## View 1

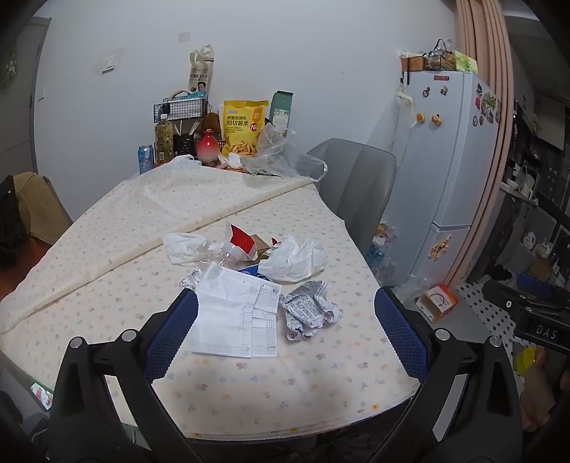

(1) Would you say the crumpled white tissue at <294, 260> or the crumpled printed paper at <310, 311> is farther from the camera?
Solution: The crumpled white tissue.
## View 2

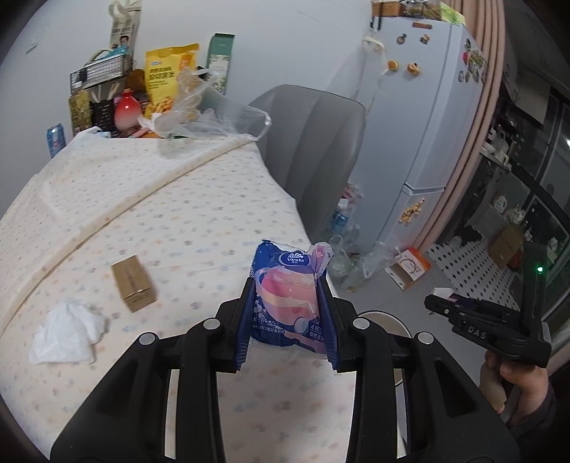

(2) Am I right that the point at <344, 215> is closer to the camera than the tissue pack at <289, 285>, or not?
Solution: No.
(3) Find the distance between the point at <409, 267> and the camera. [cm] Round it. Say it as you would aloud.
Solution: One hundred seventeen centimetres.
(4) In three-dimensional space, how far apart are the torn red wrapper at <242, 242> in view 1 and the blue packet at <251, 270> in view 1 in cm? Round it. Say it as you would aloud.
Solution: Six centimetres.
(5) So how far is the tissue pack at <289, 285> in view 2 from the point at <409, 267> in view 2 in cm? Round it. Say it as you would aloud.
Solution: One hundred thirty-two centimetres.
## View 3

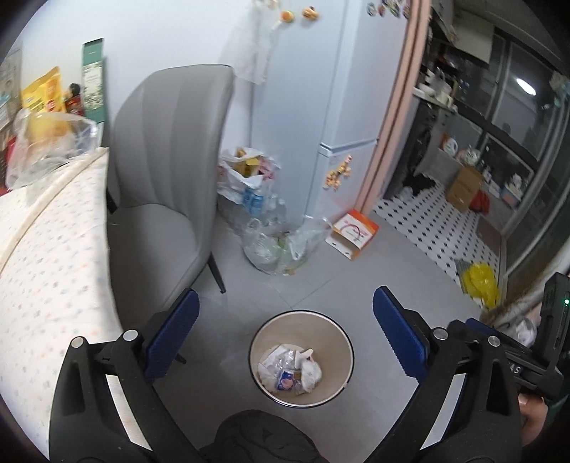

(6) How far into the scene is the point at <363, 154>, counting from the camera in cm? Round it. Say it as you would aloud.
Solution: One hundred one centimetres.
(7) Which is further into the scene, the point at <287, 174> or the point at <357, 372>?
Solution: The point at <287, 174>.
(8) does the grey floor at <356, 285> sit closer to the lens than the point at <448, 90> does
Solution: Yes.
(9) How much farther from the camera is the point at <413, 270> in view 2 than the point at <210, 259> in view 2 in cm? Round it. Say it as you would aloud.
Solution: Ninety-one centimetres.
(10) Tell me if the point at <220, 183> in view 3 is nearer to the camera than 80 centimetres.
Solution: No.
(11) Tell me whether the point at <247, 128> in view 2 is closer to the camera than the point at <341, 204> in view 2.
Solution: Yes.
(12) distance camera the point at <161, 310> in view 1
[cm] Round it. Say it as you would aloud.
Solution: Twenty-four centimetres.
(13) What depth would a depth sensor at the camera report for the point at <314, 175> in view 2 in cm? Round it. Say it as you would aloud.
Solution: Sixty-eight centimetres.
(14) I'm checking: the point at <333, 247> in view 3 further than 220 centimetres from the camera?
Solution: No.
